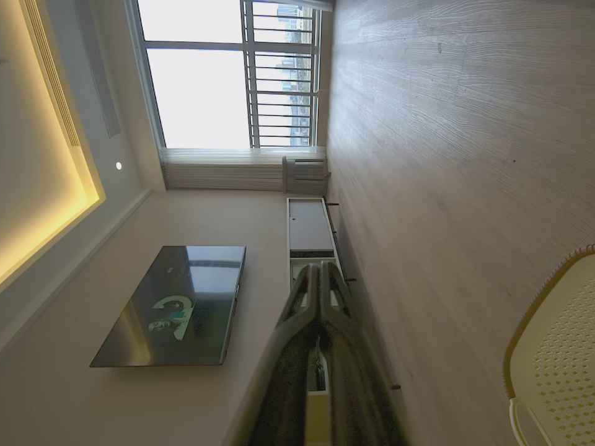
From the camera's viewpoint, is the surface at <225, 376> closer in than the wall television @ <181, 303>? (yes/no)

Yes

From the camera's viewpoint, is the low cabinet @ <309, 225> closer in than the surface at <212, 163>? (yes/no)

Yes

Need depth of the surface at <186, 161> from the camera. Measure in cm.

384.5

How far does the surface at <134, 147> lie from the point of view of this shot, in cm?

390.6

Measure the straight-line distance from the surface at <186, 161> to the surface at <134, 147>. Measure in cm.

69.5

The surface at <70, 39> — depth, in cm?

306.5

